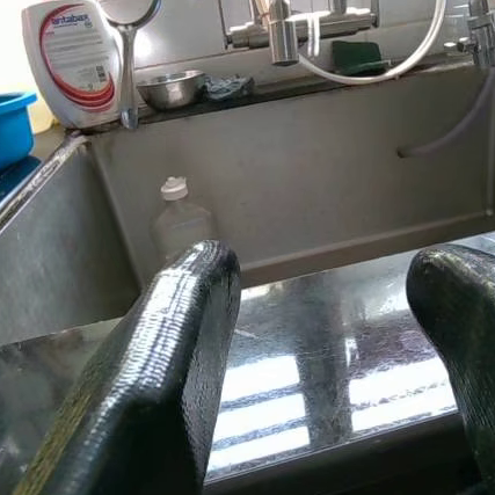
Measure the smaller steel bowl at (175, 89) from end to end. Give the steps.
Actual span ≈ 7.3 cm
Endpoints: (143, 98), (204, 83)
Span in pixels = sqrt((204 - 143)^2 + (98 - 83)^2) = 63 px
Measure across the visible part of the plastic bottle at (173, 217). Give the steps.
Actual span ≈ 5.8 cm
Endpoints: (152, 229), (197, 205)
Span in pixels = sqrt((197 - 152)^2 + (229 - 205)^2) = 51 px
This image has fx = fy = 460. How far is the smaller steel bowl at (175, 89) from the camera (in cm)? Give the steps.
Distance = focal length * actual span / span in pixels = 460 * 7.3 / 63 = 53.3 cm
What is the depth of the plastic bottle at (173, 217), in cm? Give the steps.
Distance = focal length * actual span / span in pixels = 460 * 5.8 / 51 = 52.3 cm
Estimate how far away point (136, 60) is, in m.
0.558
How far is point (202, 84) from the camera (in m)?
0.558
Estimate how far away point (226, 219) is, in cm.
61.6
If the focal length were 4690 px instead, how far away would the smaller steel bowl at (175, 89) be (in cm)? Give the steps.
Distance = focal length * actual span / span in pixels = 4690 * 7.3 / 63 = 543.4 cm
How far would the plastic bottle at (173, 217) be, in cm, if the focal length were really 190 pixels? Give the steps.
Distance = focal length * actual span / span in pixels = 190 * 5.8 / 51 = 21.6 cm
